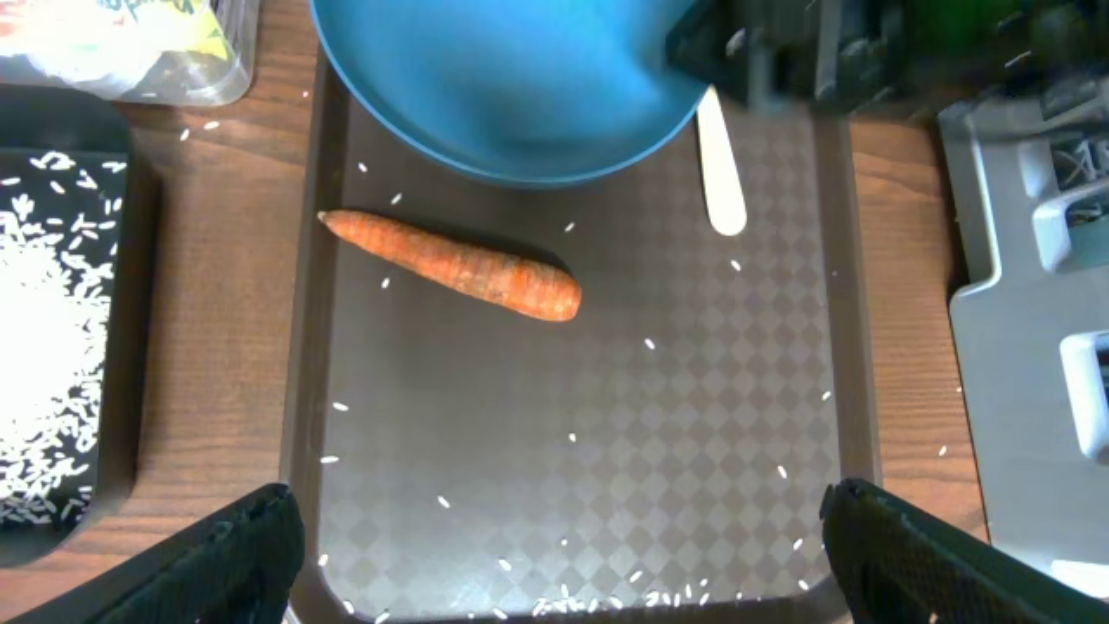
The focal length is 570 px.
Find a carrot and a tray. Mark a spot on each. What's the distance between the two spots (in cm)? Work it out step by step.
Carrot: pixel (506, 279), depth ≈ 26.7 cm
Tray: pixel (447, 389), depth ≈ 27.7 cm
Difference in the image plane ≈ 6.1 cm
Depth difference = 27.7 - 26.7 = 1.0 cm
Straight-line distance = sqrt(difference in the image plane^2 + depth difference^2) = sqrt(6.1^2 + 1.0^2) = 6.2 cm
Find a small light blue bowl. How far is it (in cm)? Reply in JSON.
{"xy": [529, 89], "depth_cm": 31.3}
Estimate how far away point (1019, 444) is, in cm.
30.7
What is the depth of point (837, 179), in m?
0.343
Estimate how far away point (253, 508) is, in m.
0.084
